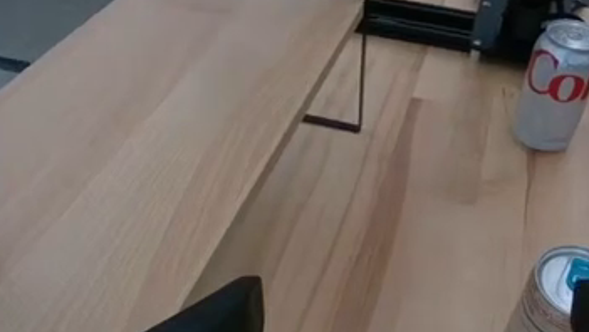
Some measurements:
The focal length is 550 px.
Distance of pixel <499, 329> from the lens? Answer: Relative to the camera, pixel <499, 329> sits at a depth of 400 millimetres.
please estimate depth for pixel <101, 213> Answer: The range from the camera to pixel <101, 213> is 313 millimetres.
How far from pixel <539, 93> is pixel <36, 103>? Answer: A straight line from pixel <36, 103> to pixel <539, 93> would be 420 millimetres long.
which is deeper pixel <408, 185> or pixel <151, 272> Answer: Given pixel <408, 185> and pixel <151, 272>, the farther one from the lens is pixel <408, 185>.
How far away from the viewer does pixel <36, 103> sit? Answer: Seen from the camera, pixel <36, 103> lies at a depth of 388 millimetres.
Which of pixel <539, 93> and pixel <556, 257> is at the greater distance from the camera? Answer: Between pixel <539, 93> and pixel <556, 257>, the object deeper in the scene is pixel <539, 93>.
